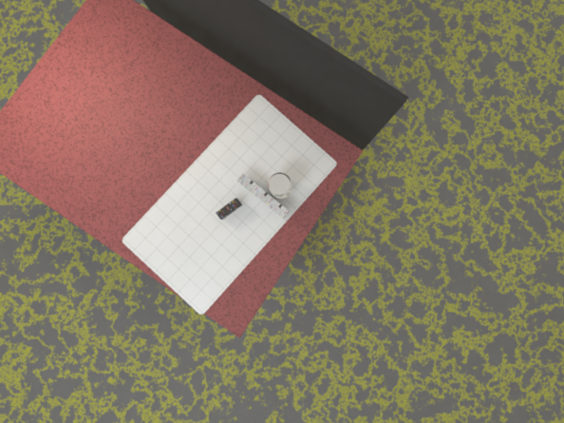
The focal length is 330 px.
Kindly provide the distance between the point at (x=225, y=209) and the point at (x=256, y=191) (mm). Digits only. 123
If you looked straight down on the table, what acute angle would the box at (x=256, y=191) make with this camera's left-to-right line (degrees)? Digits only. 39
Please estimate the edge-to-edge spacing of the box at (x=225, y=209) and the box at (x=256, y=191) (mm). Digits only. 46
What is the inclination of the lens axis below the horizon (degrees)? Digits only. 87
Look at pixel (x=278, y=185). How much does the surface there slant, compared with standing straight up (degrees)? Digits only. 90
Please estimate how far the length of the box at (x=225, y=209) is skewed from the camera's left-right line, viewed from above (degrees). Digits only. 37
